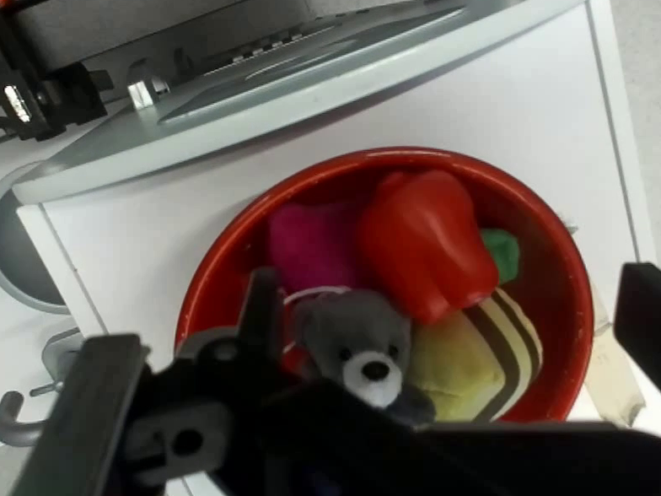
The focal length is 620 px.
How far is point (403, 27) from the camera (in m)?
0.273
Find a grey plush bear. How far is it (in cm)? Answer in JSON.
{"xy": [355, 342], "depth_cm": 20.3}
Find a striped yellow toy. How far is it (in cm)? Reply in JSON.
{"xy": [473, 359], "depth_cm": 21.3}
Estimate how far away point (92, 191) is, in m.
0.250
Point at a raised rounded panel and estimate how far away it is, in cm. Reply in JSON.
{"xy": [342, 89], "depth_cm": 20.4}
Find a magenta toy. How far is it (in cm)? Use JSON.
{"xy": [313, 244], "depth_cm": 22.5}
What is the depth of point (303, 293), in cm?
22.3
